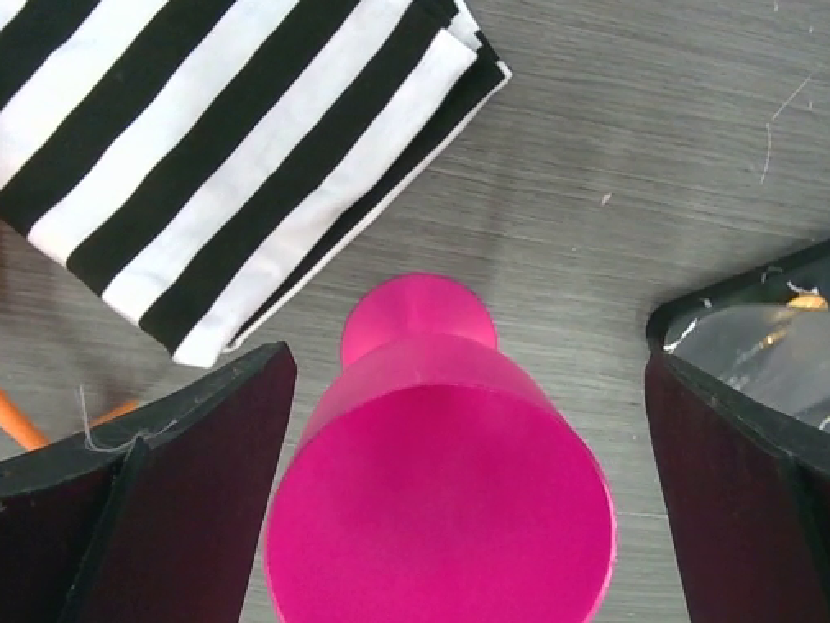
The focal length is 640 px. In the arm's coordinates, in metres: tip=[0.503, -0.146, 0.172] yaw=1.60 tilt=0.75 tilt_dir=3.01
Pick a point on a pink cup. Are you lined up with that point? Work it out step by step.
Pink cup: pixel (465, 579)
Spot straight below the gripper: (467, 361)
Error right in the picture ≈ 0.002 m
Error up in the picture ≈ -0.064 m
Picture right, in the arm's axes = (cos(yaw), sin(yaw)) = (cos(1.60), sin(1.60)) = (-0.029, 1.000)
Picture up, in the arm's axes = (-sin(yaw), cos(yaw)) = (-1.000, -0.029)
Move = error right × picture right + error up × picture up = 0.002 × (-0.029, 1.000) + (-0.064) × (-1.000, -0.029) = (0.064, 0.004) m
Target = tip + move = (0.503, -0.146) + (0.064, 0.004) = (0.567, -0.142) m
Length of the move = √(0.064² + 0.004²) = 0.064 m
Lined up (within 0.02 m)? 0.064 ≥ 0.02, so no
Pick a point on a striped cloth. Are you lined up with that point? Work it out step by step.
Striped cloth: pixel (205, 79)
Spot straight below the gripper: (467, 361)
Error right in the picture ≈ -0.091 m
Error up in the picture ≈ 0.086 m
Picture right, in the arm's axes = (cos(yaw), sin(yaw)) = (cos(1.60), sin(1.60)) = (-0.029, 1.000)
Picture up, in the arm's axes = (-sin(yaw), cos(yaw)) = (-1.000, -0.029)
Move = error right × picture right + error up × picture up = -0.091 × (-0.029, 1.000) + 0.086 × (-1.000, -0.029) = (-0.083, -0.093) m
Target = tip + move = (0.503, -0.146) + (-0.083, -0.093) = (0.420, -0.239) m
Length of the move = √((-0.083)² + (-0.093)²) = 0.125 m
Lined up (within 0.02 m)? 0.125 ≥ 0.02, so no
